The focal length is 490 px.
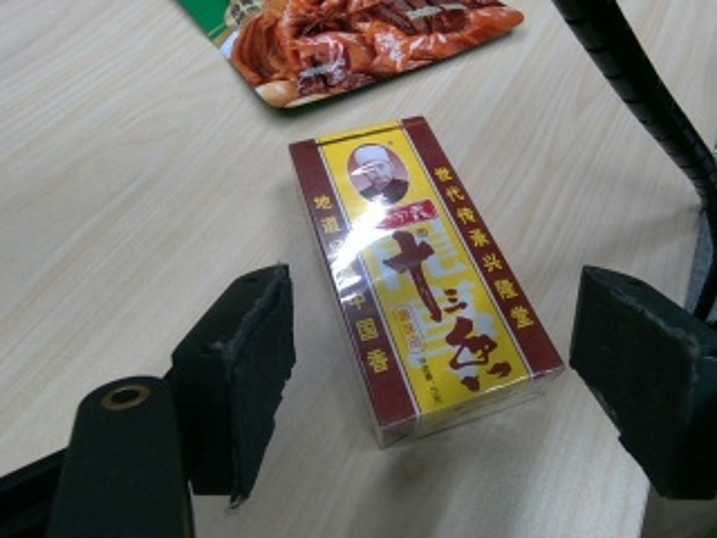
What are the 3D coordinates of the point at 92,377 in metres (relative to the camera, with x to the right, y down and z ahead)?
(-0.090, 0.037, 0.171)

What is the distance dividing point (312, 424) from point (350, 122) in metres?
0.15

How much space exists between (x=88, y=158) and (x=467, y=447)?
205 mm

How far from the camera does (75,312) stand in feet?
0.61

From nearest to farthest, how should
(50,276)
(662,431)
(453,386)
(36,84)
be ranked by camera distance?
(662,431) → (453,386) → (50,276) → (36,84)

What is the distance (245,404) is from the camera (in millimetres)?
75

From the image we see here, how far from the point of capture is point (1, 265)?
7.78 inches

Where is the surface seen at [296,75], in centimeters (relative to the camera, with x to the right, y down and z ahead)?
(-3.1, -9.7, 24.7)

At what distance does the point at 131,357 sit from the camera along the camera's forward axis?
0.17m

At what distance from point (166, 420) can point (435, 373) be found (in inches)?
3.61

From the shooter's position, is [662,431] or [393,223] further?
[393,223]

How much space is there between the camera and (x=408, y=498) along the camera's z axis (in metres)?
0.15

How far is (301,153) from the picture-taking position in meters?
0.20

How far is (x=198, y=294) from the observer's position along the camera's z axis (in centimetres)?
18.8

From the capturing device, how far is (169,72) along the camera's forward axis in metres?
0.26

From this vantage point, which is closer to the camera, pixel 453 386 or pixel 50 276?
pixel 453 386

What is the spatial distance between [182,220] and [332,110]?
0.09 meters

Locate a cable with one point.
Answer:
(682, 135)
